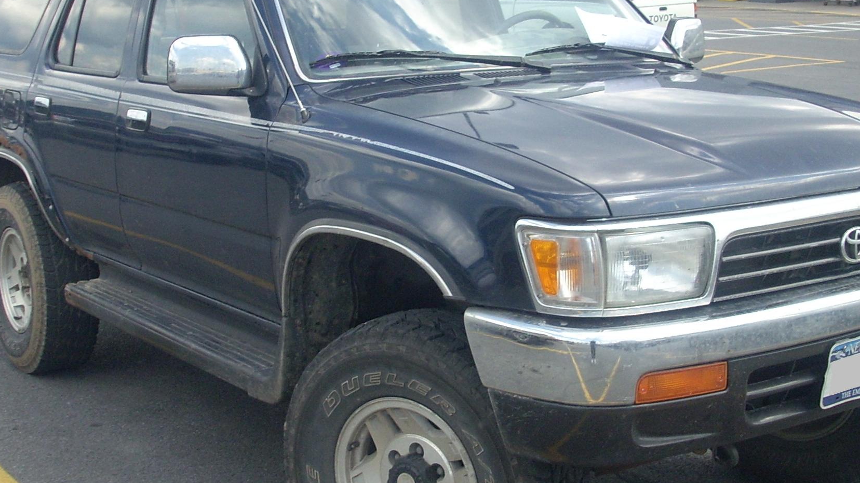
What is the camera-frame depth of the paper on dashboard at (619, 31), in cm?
456.6
